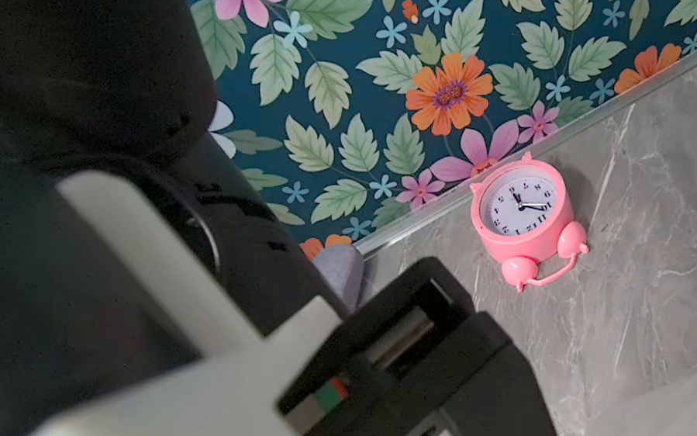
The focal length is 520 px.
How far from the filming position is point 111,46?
120 millimetres

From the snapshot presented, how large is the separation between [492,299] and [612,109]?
0.272 m

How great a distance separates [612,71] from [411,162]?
27.9 centimetres

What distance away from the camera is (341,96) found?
2.011 feet

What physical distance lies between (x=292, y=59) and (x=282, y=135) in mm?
81

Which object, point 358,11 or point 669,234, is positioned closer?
point 669,234

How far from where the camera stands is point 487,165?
0.694m

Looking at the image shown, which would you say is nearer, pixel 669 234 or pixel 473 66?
pixel 669 234

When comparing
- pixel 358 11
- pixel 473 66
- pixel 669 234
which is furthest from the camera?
pixel 473 66

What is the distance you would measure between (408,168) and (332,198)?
100 mm

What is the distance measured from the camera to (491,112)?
64.4cm

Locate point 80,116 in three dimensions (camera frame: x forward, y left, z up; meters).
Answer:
(0.122, 0.047, 0.016)

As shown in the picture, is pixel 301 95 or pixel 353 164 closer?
pixel 301 95

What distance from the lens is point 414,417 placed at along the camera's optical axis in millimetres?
96

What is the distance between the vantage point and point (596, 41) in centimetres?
60.1

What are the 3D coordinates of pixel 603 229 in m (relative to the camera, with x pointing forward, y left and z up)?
(0.505, -0.264, -0.006)

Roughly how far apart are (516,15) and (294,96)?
25.1 centimetres

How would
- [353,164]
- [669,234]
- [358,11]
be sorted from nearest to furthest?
1. [669,234]
2. [358,11]
3. [353,164]

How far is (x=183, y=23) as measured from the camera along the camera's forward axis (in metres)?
0.133

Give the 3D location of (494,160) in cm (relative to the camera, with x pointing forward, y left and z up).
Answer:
(69.1, -19.4, 7.4)

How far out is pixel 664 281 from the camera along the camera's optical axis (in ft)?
1.431

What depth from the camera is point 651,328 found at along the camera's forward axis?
0.417m

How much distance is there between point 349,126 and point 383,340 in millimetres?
538
